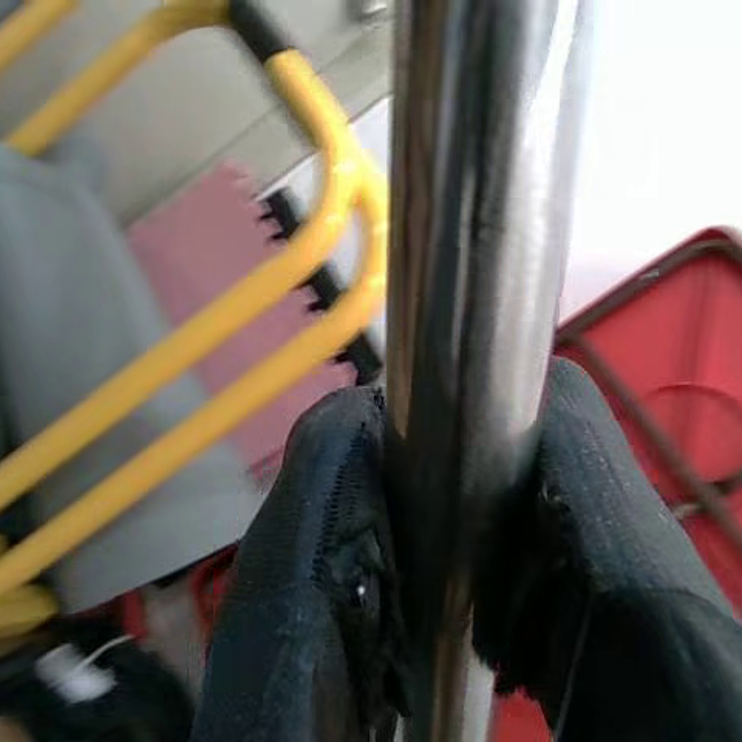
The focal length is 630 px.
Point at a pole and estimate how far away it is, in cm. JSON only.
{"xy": [490, 340], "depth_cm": 6.0}
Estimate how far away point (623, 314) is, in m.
0.81
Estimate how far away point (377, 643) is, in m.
0.06
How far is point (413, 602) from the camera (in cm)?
7.2
